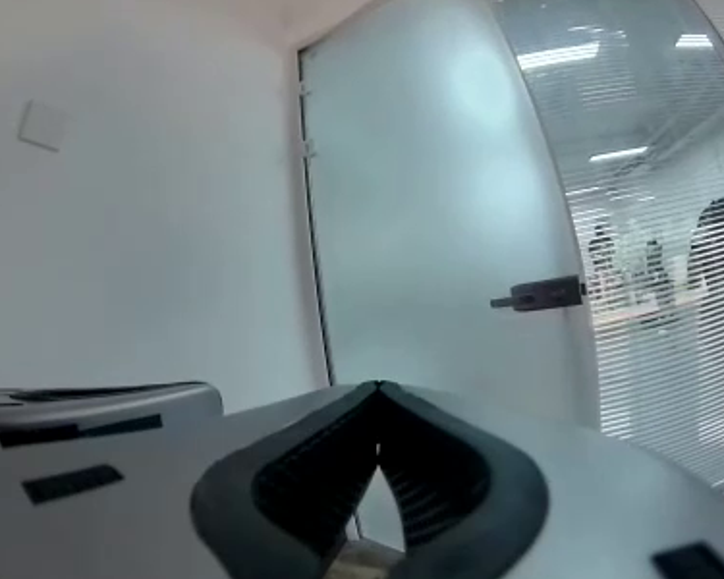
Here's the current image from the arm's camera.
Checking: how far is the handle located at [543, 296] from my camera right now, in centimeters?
66.1 centimeters
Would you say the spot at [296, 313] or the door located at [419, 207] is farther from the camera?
the spot at [296, 313]
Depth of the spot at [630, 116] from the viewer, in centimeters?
66.9 centimeters
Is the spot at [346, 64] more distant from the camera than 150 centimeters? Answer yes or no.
no
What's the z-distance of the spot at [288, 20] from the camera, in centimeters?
117.3 centimeters
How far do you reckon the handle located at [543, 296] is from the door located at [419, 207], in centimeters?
50.2 centimeters
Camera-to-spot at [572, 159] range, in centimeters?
77.3 centimeters
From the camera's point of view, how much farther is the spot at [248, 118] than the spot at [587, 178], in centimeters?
16.3 centimeters
